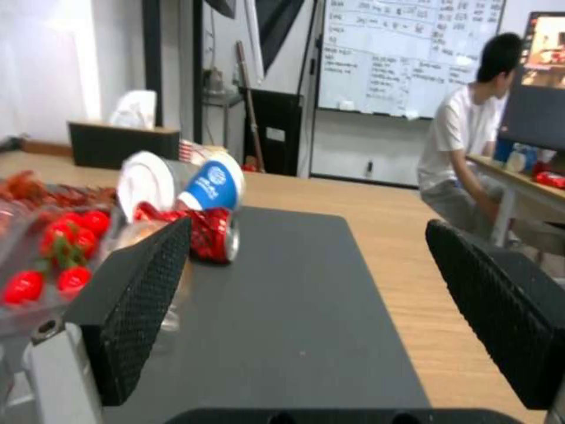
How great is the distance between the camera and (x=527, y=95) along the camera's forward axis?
103.5cm

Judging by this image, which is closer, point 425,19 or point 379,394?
point 379,394

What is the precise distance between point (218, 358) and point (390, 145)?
286.0cm

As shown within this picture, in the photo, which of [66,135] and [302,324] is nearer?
[302,324]

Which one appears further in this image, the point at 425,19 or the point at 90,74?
the point at 425,19

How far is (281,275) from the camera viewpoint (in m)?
0.365

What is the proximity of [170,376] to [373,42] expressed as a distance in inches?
99.13

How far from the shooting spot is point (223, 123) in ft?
5.850

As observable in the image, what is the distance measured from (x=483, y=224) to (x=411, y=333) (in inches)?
66.74

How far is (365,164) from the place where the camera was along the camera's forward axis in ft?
9.419

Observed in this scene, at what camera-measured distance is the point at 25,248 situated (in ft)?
1.066

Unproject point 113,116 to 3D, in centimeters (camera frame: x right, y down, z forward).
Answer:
(-41.5, -18.0, 69.5)

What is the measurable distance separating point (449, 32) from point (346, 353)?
8.772 ft

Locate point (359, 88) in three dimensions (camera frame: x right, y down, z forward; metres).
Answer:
(0.648, -0.802, 2.427)

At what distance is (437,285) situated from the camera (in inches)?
14.96

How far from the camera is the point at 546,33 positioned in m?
0.985

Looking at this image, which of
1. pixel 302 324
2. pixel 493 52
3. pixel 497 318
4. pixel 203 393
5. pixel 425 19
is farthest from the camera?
pixel 425 19

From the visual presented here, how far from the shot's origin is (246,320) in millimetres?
293

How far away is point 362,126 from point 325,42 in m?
0.736

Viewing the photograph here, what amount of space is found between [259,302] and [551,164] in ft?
4.202

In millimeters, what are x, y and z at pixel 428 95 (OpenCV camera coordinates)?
(1239, -769, 2442)

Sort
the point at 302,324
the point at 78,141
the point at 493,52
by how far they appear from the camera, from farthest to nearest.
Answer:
the point at 493,52
the point at 78,141
the point at 302,324

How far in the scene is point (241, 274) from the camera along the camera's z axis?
14.13 inches
